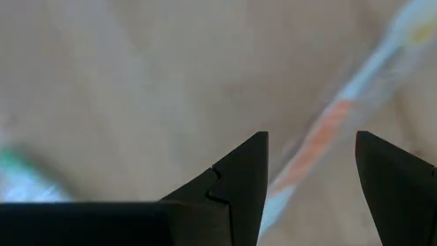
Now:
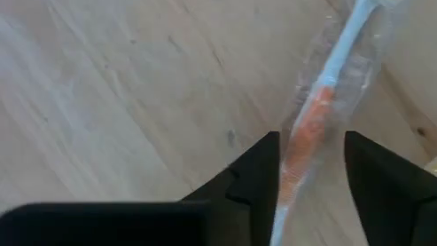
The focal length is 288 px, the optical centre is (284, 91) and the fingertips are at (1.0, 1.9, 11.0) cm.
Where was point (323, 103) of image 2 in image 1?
[340, 112]
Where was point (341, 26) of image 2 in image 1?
[371, 54]
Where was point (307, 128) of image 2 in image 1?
[323, 130]
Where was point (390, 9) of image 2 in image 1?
[411, 50]
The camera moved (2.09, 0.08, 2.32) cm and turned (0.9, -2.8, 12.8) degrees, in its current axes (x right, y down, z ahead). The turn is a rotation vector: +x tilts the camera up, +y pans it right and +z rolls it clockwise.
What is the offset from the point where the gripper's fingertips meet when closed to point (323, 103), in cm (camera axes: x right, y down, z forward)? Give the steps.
Same point in image 1: (340, 112)
Lens distortion: small
With the camera's turn undone = (340, 112) rotated by (-0.9, 2.8, -12.8) degrees = (359, 102)
Shift in x = 359 - 323 = 36 px
Pixels from centre = 359 - 284 = 75 px
Depth = (focal length × move right - pixels from centre × move ahead) / shift = (288 × 2.09 - 75 × 2.32) / 36 = (601.92 - 174) / 36 = 427.92 / 36 = 11.9 cm
Right of the camera = (x - centre x) × depth / focal length = (323 - 284) × 11.9 / 288 = 1.6 cm
Down from the camera = (y - centre y) × depth / focal length = (103 - 91) × 11.9 / 288 = 0.5 cm
Offset = (right, down, depth) - fingertips = (1.6, 0.5, 11.9) - (1.0, 1.9, 11.0) = (0.6, -1.4, 0.9) cm
Between the fingers? maybe
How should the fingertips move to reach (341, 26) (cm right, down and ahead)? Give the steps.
Same point in image 1: (371, 54)
Lens distortion: small
With the camera's turn undone = (371, 54) rotated by (-0.9, 2.8, -12.8) degrees = (376, 38)
Shift in x = 376 - 341 = 35 px
Pixels from centre = 376 - 284 = 92 px
Depth = (focal length × move right - pixels from centre × move ahead) / shift = (288 × 2.09 - 92 × 2.32) / 35 = (601.92 - 213.44) / 35 = 388.48 / 35 = 11.1 cm
Right of the camera = (x - centre x) × depth / focal length = (341 - 284) × 11.1 / 288 = 2.2 cm
Down from the camera = (y - centre y) × depth / focal length = (26 - 91) × 11.1 / 288 = -2.5 cm
Offset = (right, down, depth) - fingertips = (2.2, -2.5, 11.1) - (1.0, 1.9, 11.0) = (1.2, -4.4, 0.1) cm
Between the fingers? no
